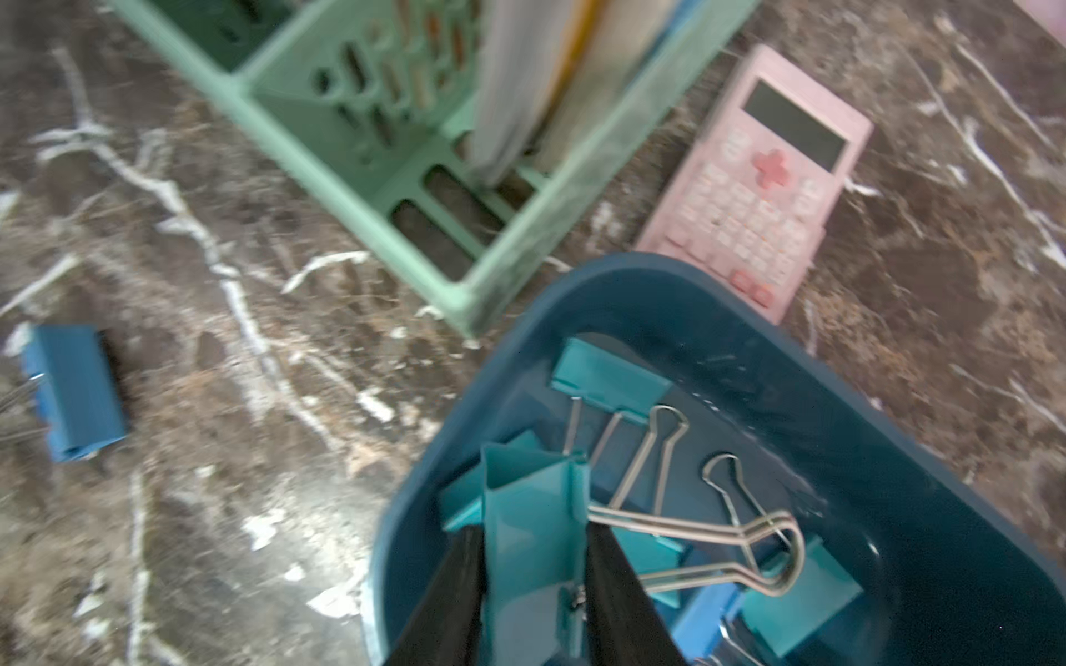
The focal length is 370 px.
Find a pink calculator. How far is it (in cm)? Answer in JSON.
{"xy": [738, 218], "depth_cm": 19.0}
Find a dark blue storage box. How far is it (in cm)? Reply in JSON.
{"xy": [964, 600], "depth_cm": 16.6}
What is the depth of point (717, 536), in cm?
18.6
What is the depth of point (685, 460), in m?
0.190
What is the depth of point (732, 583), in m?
0.176
